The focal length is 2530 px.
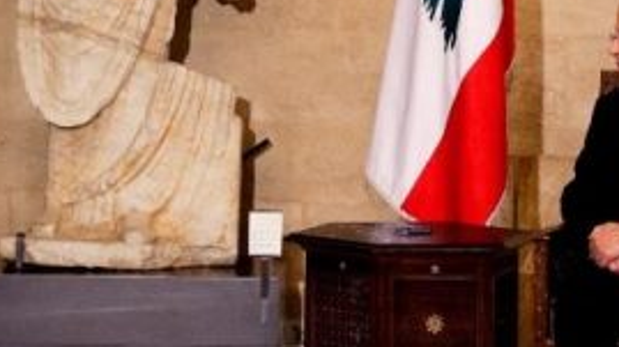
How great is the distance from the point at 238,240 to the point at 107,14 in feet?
2.91

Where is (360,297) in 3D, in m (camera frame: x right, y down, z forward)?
(0.14, 0.33, 6.80)

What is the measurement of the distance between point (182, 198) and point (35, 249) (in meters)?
0.53

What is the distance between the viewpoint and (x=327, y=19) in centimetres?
908

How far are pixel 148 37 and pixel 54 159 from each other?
52cm

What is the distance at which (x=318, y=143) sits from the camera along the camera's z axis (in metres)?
9.14

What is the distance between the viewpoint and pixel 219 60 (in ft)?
30.1

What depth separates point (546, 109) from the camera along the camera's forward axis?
894 cm

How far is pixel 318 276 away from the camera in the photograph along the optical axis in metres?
6.96

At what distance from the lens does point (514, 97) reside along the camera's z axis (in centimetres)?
895

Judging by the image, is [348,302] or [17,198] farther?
[17,198]

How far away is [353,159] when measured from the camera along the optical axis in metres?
9.13

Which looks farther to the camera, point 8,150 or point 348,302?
point 8,150

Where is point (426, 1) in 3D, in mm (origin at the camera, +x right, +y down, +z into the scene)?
(378, -557, 8167)

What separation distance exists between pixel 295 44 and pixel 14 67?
3.47 feet

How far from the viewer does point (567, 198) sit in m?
6.99

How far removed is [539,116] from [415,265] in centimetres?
230

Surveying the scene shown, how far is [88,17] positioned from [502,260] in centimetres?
213

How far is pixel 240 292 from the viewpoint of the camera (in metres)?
8.21

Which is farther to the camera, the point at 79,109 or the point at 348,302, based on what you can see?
the point at 79,109

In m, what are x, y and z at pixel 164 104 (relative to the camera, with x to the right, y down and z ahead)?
(-0.49, -0.23, 8.49)
